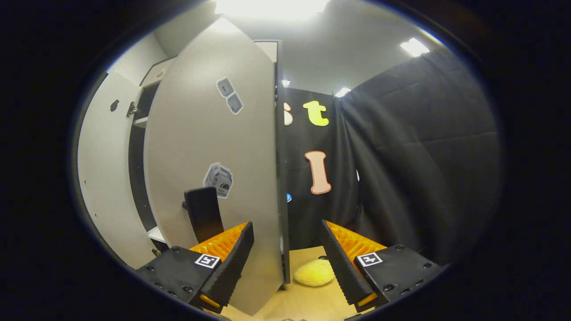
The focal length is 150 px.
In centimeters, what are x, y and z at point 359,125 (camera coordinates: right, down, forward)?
(56.3, -33.3, 94.9)

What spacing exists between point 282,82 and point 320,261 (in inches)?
31.53

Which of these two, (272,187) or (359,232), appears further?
(359,232)

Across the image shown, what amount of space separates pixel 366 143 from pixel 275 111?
0.841 meters

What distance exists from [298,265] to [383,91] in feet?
4.464

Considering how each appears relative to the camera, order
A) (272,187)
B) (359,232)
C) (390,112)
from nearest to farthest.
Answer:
(272,187) < (390,112) < (359,232)

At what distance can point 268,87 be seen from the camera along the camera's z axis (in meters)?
0.279

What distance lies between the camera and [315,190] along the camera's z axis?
2.928 ft

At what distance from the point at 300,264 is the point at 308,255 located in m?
0.106

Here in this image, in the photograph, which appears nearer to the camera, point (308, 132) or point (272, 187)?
point (272, 187)

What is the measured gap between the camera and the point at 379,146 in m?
0.775

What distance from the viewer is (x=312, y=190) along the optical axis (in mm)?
886

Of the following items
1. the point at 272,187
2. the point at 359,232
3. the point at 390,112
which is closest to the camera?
the point at 272,187

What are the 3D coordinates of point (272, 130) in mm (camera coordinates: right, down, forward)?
(-29, -79, 293)

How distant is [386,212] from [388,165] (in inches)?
12.87

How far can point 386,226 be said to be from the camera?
0.619 meters

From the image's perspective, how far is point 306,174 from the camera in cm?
89.4

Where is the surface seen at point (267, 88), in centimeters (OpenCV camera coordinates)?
(-4.1, -19.1, 27.7)

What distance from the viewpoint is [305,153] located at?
933 mm

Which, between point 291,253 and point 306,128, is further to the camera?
point 306,128

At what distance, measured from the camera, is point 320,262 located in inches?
19.44

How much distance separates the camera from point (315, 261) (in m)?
0.528

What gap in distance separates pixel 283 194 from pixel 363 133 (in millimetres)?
894
